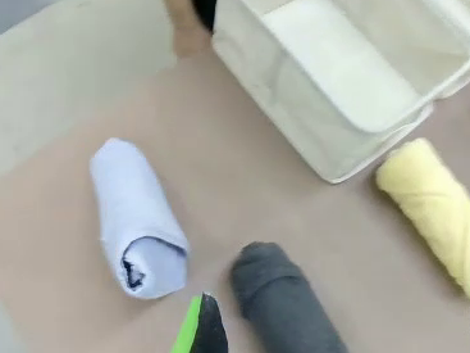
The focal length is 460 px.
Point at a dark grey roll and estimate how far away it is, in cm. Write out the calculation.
Location: (278, 302)
Edges: (265, 348), (326, 314)
Size in pixels = sqrt((326 - 265)^2 + (348 - 314)^2) = 70 px
True size: about 7.3 cm
Depth = focal length * true size / size in pixels = 460 * 7.3 / 70 = 48.0 cm
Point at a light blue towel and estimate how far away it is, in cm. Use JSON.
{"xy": [144, 241], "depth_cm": 36.4}
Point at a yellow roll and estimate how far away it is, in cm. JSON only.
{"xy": [425, 190], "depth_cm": 53.7}
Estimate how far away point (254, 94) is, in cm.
61.1
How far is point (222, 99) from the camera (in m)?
0.610
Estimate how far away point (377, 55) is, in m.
0.686
